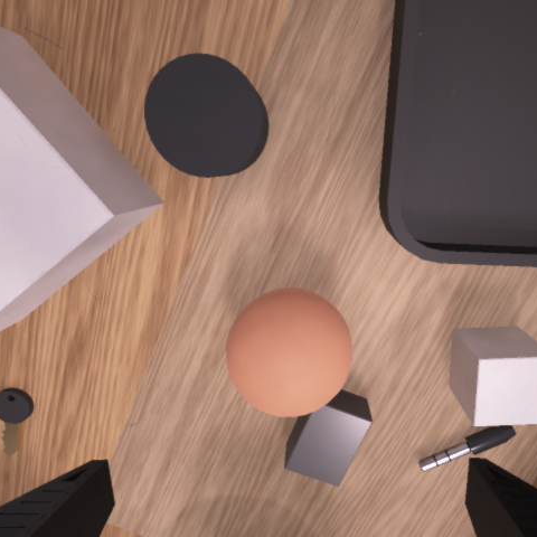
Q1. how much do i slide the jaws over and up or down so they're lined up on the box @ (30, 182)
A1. left 9.1 centimeters and up 8.1 centimeters

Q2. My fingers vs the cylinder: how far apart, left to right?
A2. left 3.6 centimeters

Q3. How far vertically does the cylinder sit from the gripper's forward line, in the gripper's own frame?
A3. up 10.5 centimeters

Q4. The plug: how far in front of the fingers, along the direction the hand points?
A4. 9.4 centimeters

